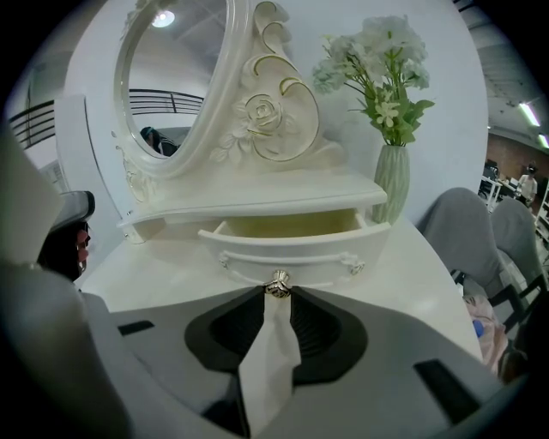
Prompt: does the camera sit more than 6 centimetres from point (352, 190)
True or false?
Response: true

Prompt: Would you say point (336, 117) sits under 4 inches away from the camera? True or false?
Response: false

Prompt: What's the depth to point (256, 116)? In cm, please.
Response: It's 16.3 centimetres away.

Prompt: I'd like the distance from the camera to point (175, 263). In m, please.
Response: I'd say 0.212 metres.

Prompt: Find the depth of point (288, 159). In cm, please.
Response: Maybe 20.6 centimetres.

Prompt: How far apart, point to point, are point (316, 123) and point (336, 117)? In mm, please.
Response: Approximately 37 millimetres.

